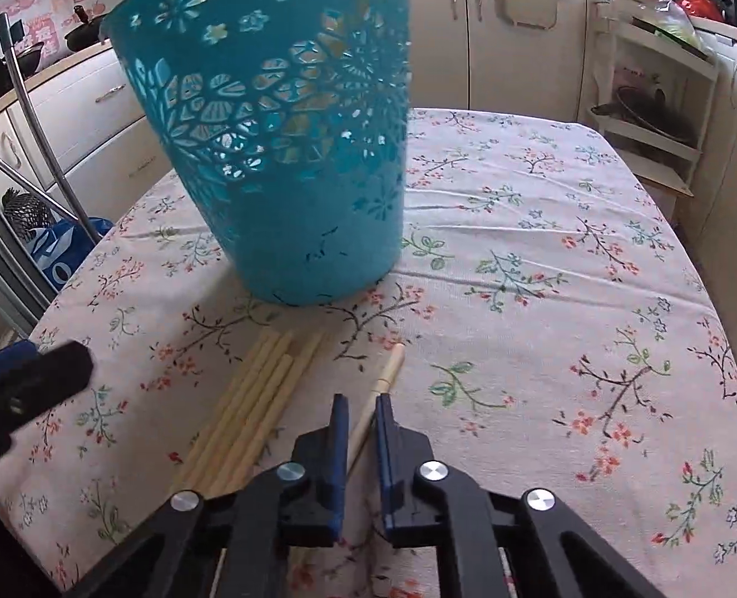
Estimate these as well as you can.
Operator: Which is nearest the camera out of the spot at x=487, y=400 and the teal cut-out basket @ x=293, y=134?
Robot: the teal cut-out basket @ x=293, y=134
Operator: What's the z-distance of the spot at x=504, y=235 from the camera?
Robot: 194 mm
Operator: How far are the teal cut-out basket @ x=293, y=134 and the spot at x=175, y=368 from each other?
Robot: 126 mm
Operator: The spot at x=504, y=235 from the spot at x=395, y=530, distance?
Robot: 177 mm
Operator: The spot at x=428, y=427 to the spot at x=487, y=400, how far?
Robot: 26 mm
